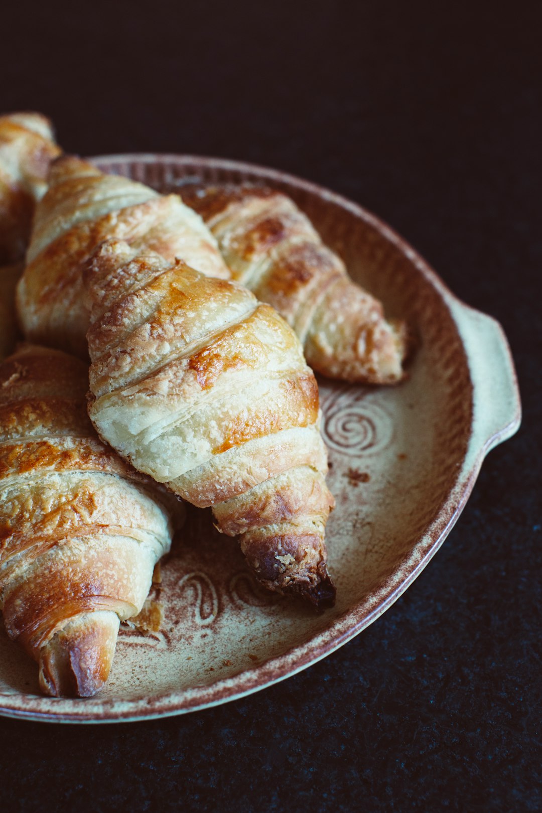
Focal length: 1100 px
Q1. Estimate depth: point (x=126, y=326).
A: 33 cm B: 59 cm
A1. A

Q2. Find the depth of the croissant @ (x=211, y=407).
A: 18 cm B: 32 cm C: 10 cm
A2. B

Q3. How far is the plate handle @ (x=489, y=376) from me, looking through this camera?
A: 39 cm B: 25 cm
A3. A

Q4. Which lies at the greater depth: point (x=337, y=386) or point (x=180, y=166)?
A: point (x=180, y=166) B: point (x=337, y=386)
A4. A

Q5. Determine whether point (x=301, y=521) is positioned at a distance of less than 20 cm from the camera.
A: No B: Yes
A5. A

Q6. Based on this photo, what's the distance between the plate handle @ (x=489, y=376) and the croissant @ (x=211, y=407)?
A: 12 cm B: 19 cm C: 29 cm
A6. A

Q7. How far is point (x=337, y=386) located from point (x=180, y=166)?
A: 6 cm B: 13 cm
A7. B

